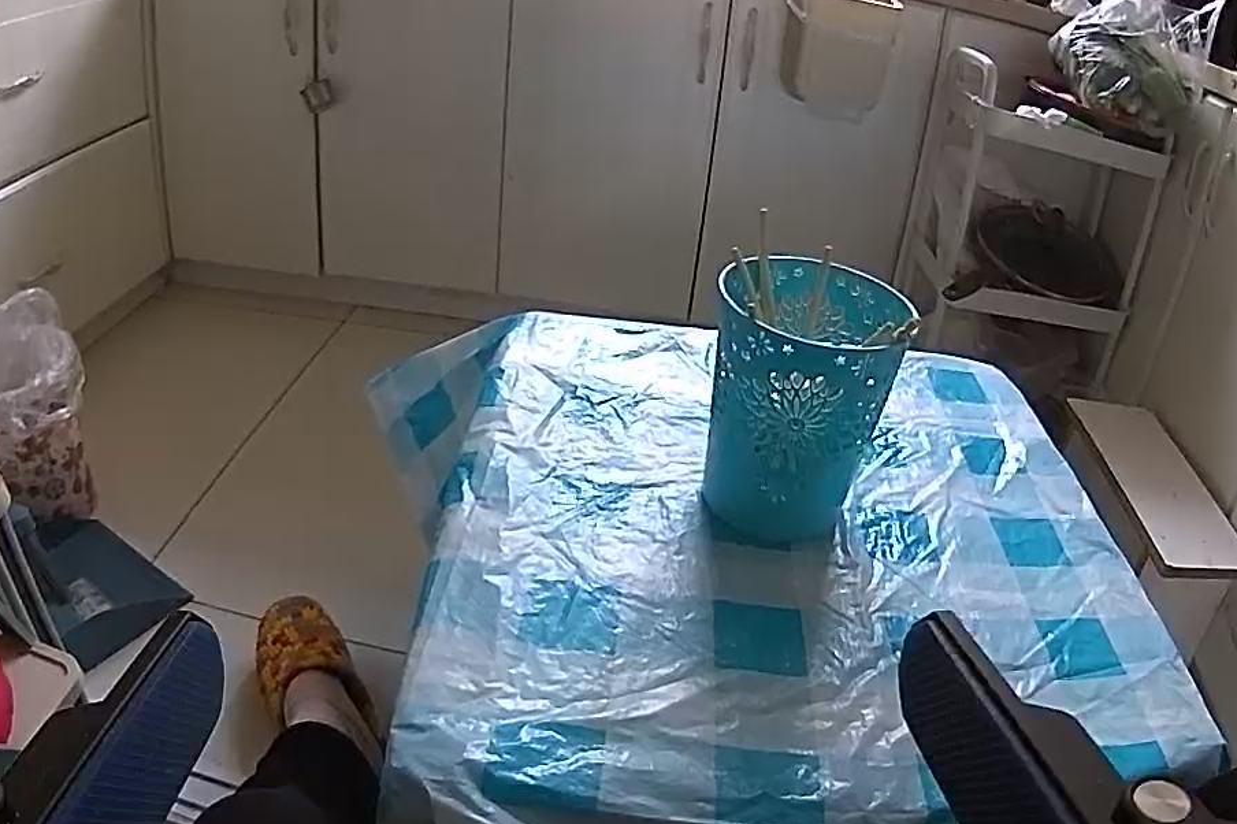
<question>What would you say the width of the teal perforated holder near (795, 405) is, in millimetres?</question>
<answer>108mm</answer>
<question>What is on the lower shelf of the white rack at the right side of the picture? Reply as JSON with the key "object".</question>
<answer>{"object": "a dark pan with a lid"}</answer>
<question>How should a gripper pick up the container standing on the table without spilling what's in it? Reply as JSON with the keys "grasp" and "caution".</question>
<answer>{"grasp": "close the jaws gently around opposite sides of its body", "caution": "keep it upright and avoid squeezing hard or knocking the sticks"}</answer>
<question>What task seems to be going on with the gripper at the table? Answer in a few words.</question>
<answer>Handling thin sticks and a container</answer>
